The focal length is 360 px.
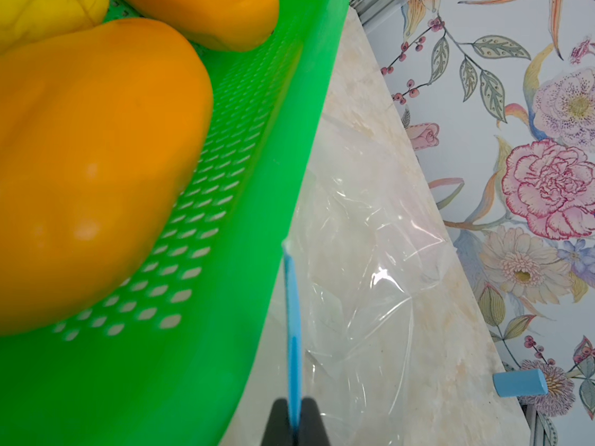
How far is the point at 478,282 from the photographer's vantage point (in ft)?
2.14

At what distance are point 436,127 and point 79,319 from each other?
0.68 meters

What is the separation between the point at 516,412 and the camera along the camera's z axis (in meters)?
0.54

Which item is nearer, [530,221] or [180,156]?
[180,156]

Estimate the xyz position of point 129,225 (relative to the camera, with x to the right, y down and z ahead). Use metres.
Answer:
(-0.048, 0.001, 0.100)

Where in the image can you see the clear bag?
[366, 261]

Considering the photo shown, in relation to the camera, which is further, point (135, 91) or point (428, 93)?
point (428, 93)

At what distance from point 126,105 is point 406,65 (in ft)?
2.23

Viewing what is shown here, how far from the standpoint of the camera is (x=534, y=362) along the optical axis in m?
0.61

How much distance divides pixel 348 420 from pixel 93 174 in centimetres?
23.1

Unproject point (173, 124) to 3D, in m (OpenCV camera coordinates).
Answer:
(-0.042, -0.031, 0.121)

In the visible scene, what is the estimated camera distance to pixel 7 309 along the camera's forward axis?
0.09 m

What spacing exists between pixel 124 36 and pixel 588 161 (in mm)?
654

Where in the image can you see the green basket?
(124, 431)

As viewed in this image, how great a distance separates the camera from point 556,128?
56.1 centimetres

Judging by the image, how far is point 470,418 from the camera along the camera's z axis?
0.41m

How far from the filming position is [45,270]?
86mm

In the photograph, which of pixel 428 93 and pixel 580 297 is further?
pixel 428 93

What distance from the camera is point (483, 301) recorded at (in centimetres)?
65.1
